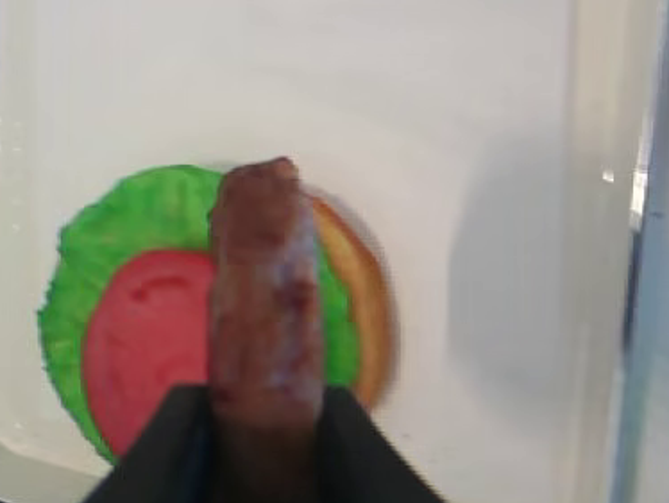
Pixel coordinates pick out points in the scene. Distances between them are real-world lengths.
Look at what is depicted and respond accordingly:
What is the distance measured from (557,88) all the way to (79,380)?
0.637ft

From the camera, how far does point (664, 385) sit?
27.9 centimetres

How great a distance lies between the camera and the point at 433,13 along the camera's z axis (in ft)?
0.95

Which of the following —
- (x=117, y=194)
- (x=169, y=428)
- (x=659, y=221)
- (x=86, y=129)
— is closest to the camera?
(x=169, y=428)

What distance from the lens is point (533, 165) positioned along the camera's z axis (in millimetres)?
284

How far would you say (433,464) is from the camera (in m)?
0.30

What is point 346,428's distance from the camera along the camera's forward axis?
10.3 cm

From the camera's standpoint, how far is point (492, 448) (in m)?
0.29

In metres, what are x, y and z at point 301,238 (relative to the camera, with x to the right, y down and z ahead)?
(-0.004, -0.002, 0.115)

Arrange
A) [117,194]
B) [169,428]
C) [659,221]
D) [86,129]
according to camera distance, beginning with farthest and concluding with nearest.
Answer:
[86,129] > [117,194] > [659,221] > [169,428]

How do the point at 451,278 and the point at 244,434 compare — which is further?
the point at 451,278

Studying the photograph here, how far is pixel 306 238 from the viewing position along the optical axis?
4.59 inches

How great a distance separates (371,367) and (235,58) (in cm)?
12.0

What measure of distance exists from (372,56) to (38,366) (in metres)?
0.18

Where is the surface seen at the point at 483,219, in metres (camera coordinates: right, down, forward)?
(0.048, -0.010, 0.289)

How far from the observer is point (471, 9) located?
28.6 cm

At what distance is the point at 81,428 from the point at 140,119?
11.8 cm

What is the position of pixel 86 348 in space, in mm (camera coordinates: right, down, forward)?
(-88, 35, 305)

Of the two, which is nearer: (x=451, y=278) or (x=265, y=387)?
(x=265, y=387)

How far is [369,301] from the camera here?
28.5 cm

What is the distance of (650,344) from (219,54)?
0.17 m

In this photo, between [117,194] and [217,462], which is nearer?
[217,462]

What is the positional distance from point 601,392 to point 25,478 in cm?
22.1
